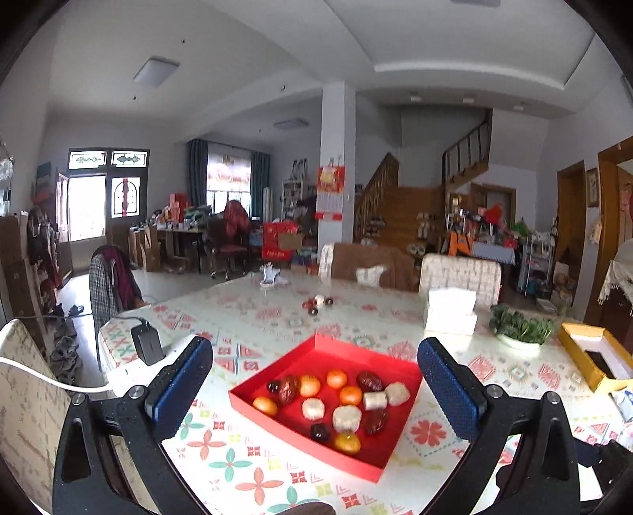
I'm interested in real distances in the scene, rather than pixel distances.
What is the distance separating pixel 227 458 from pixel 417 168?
5.677m

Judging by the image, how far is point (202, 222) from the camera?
351.8cm

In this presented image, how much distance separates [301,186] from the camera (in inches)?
269.10

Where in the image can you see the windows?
(228, 180)

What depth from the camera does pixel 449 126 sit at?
4.053 m

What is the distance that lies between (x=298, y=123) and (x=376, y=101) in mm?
2424

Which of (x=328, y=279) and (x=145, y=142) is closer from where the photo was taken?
(x=328, y=279)

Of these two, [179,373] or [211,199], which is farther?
[211,199]

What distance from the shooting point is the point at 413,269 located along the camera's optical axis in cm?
108.3

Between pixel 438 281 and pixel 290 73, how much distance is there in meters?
3.553

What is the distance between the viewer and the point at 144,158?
399.1cm

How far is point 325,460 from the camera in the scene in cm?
22.1

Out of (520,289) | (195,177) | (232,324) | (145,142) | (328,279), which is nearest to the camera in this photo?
(232,324)

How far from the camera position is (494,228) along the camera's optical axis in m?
2.626

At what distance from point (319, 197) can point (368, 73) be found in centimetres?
174.0

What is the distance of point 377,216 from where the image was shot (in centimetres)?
414.1

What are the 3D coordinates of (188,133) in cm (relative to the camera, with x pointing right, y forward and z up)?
(-279.0, 422.9, 292.2)

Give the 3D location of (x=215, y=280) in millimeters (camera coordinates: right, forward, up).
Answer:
(-1473, 3368, -200)
